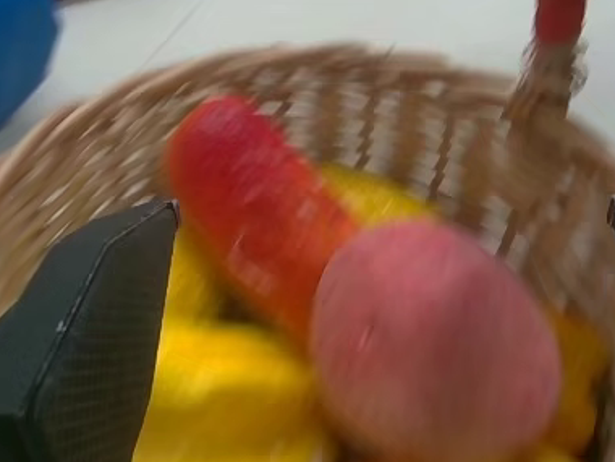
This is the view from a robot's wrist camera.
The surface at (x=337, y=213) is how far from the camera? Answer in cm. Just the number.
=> 21.4
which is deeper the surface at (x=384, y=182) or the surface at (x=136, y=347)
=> surface at (x=384, y=182)
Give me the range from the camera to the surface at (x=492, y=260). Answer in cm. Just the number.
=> 17.3
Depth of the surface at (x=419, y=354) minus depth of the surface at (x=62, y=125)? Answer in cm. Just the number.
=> -4.3
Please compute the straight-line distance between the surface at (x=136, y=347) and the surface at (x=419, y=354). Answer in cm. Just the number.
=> 8.7
